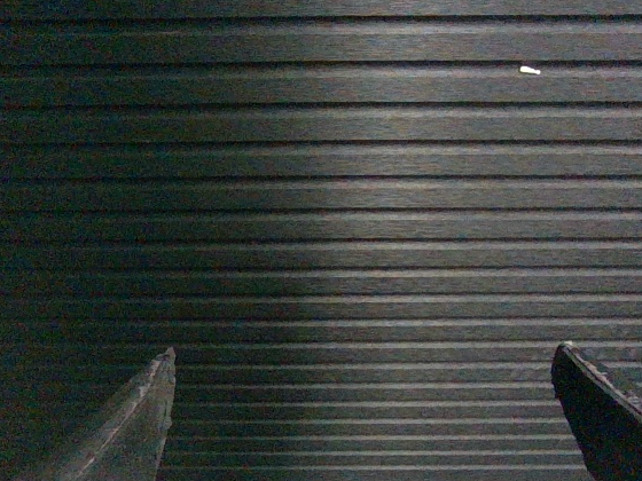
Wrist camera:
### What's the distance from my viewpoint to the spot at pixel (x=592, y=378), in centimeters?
About 8.5 cm.

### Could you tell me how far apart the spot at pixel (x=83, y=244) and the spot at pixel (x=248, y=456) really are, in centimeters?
That's roughly 24.5 cm.

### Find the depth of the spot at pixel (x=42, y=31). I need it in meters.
Its depth is about 0.255 m.

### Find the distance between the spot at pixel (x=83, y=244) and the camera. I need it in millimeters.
Roughly 314 mm from the viewpoint.

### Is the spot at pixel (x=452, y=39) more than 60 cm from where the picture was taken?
no

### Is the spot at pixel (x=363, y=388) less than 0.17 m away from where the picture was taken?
no

